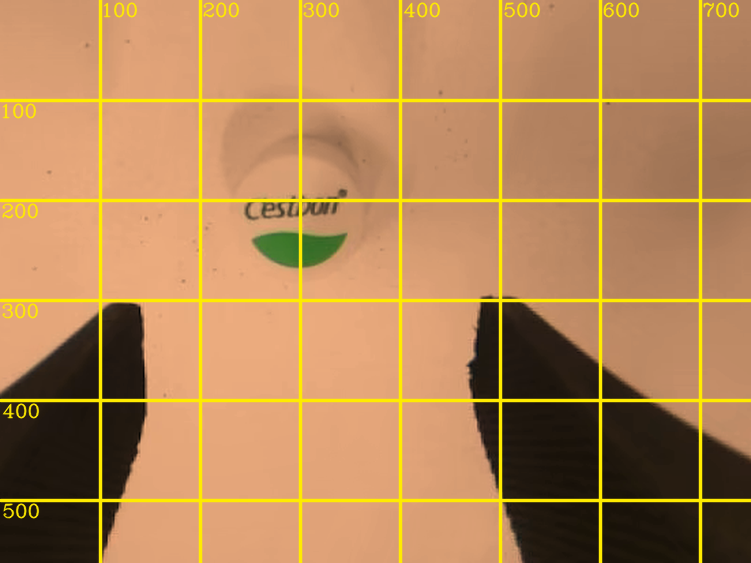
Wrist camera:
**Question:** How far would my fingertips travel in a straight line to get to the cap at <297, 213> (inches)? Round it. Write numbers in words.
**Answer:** One inch.

